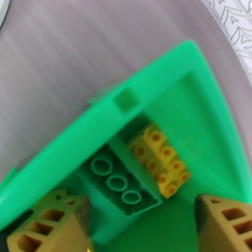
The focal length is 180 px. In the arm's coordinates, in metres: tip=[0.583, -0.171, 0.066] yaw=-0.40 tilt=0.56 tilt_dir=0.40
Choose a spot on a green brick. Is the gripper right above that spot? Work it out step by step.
Green brick: at (120, 185)
Where the gripper would land: (127, 186)
Offset right in the picture ≈ -0.004 m
Offset up in the picture ≈ 0.000 m
Picture right, in the arm's axes = (cos(yaw), sin(yaw)) = (cos(-0.40), sin(-0.40)) = (0.921, -0.389)
Picture up, in the arm's axes = (-sin(yaw), cos(yaw)) = (0.389, 0.921)
Move = offset right × picture right + offset up × picture up = -0.004 × (0.921, -0.389) + 0.000 × (0.389, 0.921) = (-0.004, 0.002) m
Goal = tip + move = (0.583, -0.171) + (-0.004, 0.002) = (0.579, -0.169) m
Distance to move = √((-0.004)² + 0.002²) = 0.004 m
Lined up (within 0.02 m)? 0.004 < 0.02, so yes
